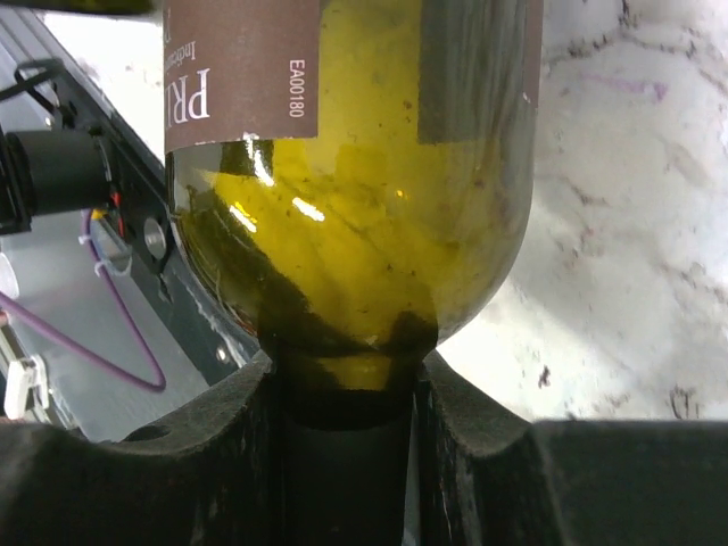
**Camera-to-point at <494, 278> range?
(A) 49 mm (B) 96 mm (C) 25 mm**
B

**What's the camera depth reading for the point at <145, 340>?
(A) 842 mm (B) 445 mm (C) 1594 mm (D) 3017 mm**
B

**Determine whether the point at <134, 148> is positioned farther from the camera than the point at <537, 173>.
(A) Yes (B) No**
A

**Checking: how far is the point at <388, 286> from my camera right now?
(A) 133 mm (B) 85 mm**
B

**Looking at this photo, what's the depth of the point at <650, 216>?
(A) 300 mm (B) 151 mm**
B

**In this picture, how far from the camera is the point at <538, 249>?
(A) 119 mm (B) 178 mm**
B

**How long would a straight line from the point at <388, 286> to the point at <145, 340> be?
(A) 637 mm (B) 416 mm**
B

